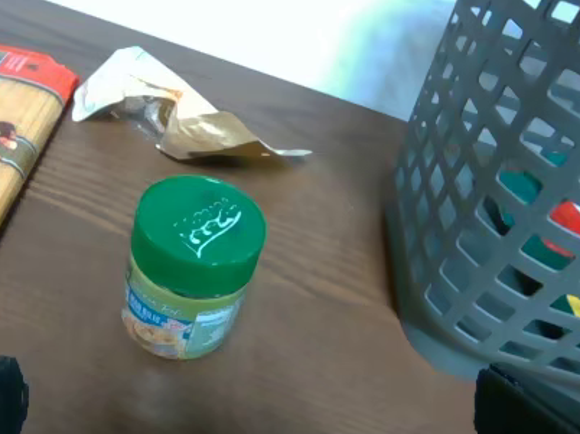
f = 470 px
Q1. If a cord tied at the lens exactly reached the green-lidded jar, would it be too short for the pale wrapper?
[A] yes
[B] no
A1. A

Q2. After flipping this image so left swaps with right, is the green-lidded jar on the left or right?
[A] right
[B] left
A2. A

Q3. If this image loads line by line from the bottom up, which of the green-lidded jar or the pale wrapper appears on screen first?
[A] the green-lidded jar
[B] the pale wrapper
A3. A

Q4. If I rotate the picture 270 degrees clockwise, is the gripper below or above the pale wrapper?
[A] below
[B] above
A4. B

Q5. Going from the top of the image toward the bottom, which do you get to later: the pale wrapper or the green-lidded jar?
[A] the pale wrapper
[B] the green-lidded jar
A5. B

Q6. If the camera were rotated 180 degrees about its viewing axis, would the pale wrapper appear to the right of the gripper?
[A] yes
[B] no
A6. A

